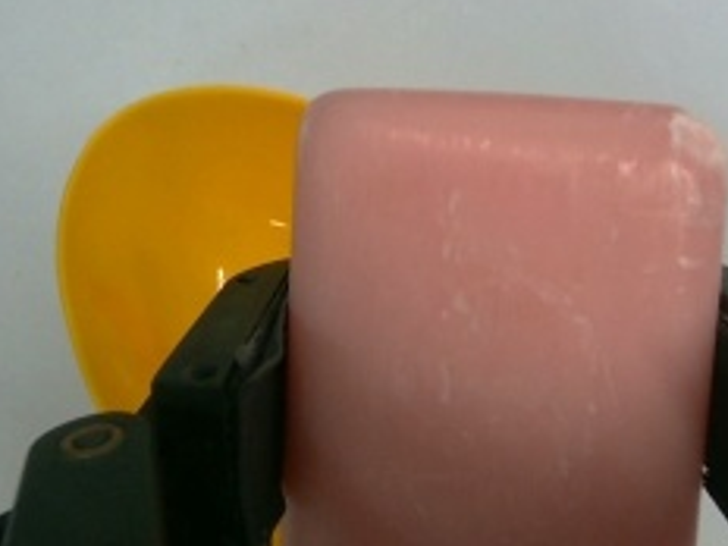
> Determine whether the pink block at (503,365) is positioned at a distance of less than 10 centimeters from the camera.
Yes
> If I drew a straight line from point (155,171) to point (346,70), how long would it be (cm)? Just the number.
7.3
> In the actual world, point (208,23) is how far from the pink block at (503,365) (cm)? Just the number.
15.2
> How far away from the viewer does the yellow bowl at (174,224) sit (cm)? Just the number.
13.2
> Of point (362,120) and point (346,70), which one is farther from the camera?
point (346,70)
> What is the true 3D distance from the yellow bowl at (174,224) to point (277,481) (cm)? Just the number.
6.9
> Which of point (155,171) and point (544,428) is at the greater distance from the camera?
point (155,171)
